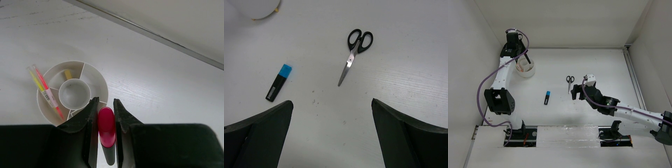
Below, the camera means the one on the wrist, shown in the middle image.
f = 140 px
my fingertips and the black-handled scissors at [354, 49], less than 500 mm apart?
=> yep
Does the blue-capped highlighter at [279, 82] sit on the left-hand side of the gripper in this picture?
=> yep
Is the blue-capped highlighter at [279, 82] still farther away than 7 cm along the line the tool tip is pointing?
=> yep
